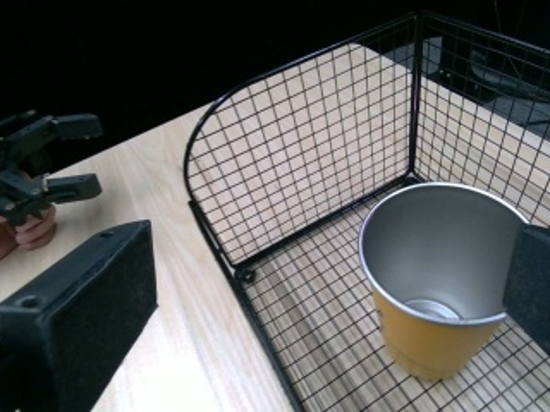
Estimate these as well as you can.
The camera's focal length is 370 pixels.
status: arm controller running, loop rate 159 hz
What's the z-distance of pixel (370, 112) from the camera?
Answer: 46.0 cm, roughly.
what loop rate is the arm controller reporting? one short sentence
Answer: the arm controller is reporting a loop rate of 159 hz.
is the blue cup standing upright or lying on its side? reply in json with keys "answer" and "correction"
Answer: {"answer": "upright", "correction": "the cup is yellow-orange on the outside, not blue"}
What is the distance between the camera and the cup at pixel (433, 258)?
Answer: I'd say 25.2 cm.
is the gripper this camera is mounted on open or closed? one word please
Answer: open
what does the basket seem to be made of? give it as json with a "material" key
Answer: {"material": "black metal wire"}
